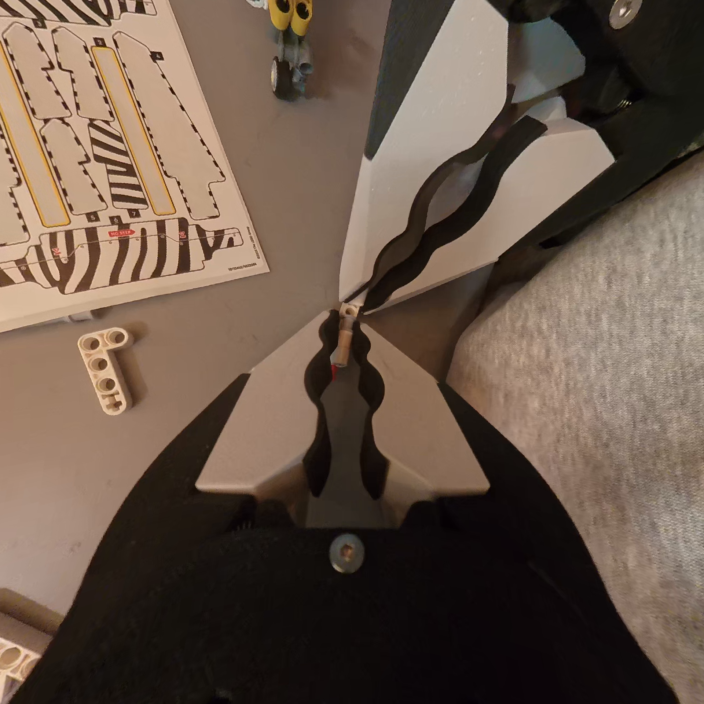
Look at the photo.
how far away is the spot at pixel (154, 542) from the camera in this shot
Reply in plain English.

Approximately 5.5 cm.

What's the distance to the spot at pixel (555, 241) from the camera position? Reply in plain English.

I'd say 16.1 cm.

Camera distance of the spot at pixel (675, 339)? Reply in plain English.

Somewhere near 9.5 cm.

Guess how far the spot at pixel (387, 446) is from the lens. Reply in plain English.

7.3 cm from the camera.

